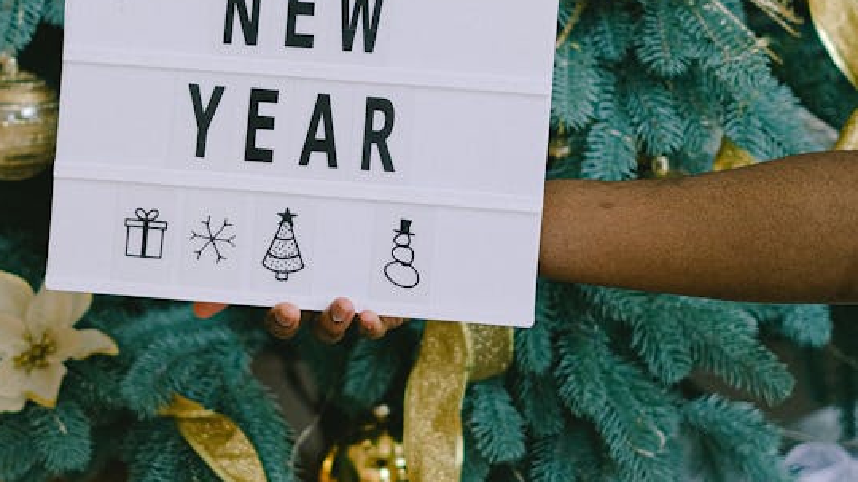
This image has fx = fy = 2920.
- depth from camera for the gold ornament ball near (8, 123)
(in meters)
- 1.98m
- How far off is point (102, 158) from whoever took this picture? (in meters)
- 1.80m
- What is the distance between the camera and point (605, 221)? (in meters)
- 1.83m
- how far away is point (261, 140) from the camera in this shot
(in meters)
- 1.78m
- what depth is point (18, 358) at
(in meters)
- 2.01m
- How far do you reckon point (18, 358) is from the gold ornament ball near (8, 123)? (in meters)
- 0.16m
